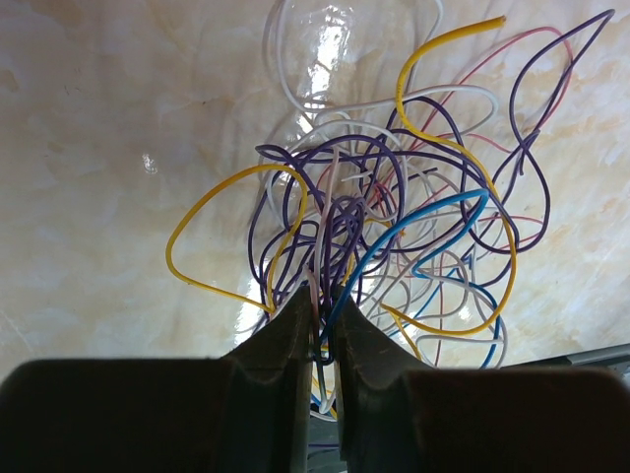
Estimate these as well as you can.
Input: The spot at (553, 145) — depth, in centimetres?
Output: 23.6 centimetres
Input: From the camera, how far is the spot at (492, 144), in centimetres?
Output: 21.6 centimetres
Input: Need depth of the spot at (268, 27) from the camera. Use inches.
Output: 5.4 inches
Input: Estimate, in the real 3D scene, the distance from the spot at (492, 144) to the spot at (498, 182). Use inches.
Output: 1.3 inches
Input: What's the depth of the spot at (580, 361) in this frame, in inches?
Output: 1.3 inches
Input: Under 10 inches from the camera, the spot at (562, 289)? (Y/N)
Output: N
